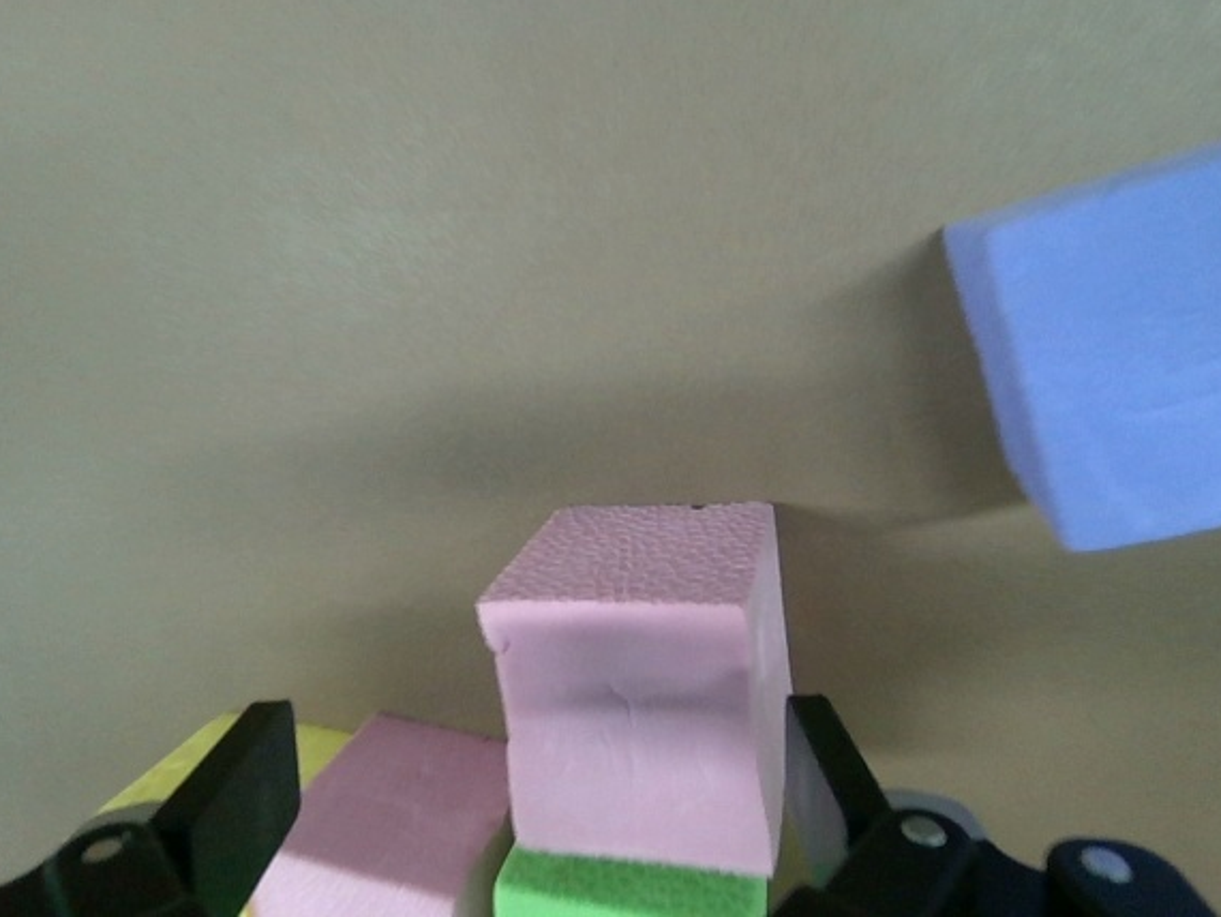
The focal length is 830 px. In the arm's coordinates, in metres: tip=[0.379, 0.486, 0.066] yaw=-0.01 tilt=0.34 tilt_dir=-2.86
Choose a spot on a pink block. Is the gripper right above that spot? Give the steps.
Pink block: at (632, 622)
Spot straight below the gripper: (555, 690)
Gap right in the picture ~ 0.017 m
Gap up in the picture ~ 0.017 m
Picture right, in the arm's axes = (cos(yaw), sin(yaw)) = (cos(-0.01), sin(-0.01)) = (1.000, -0.010)
Picture up, in the arm's axes = (-sin(yaw), cos(yaw)) = (0.010, 1.000)
Move = gap right * picture right + gap up * picture up = 0.017 * (1.000, -0.010) + 0.017 * (0.010, 1.000) = (0.017, 0.017) m
Target = tip + move = (0.379, 0.486) + (0.017, 0.017) = (0.396, 0.503) m
Distance to move = sqrt(0.017**2 + 0.017**2) = 0.024 m
Lined up (within 0.02 m)? 0.024 >= 0.02, so no
